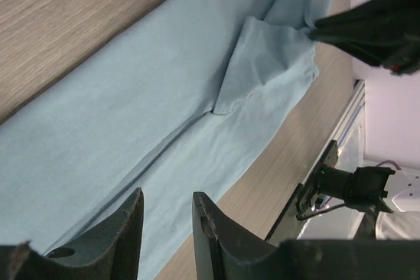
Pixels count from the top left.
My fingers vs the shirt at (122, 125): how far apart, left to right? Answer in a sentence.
It comes to 4.5 centimeters left.
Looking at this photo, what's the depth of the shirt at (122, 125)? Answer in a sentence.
That's 27.8 centimeters.
